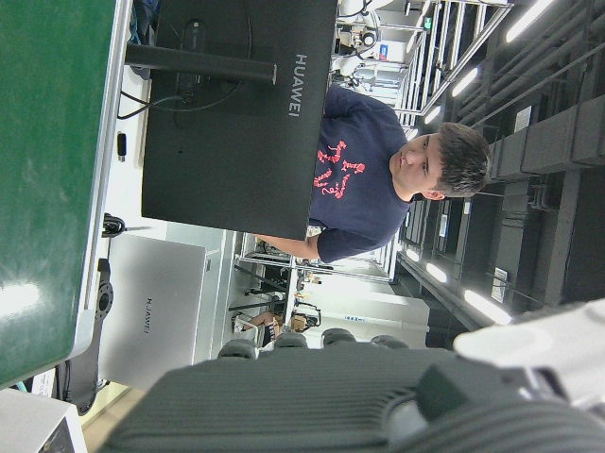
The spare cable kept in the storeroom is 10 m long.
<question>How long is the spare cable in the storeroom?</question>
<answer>The spare cable is 10 m long.</answer>
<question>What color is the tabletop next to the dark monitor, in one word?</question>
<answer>Green</answer>
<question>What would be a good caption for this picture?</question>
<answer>A sideways view of a person in a dark T-shirt behind a Huawei monitor in an industrial workspace.</answer>
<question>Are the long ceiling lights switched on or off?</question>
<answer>The ceiling lights are switched on.</answer>
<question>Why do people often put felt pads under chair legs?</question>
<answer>Felt pads help keep chair legs from scratching the floor and make them quieter to move.</answer>
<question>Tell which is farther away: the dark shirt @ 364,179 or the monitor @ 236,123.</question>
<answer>dark shirt</answer>
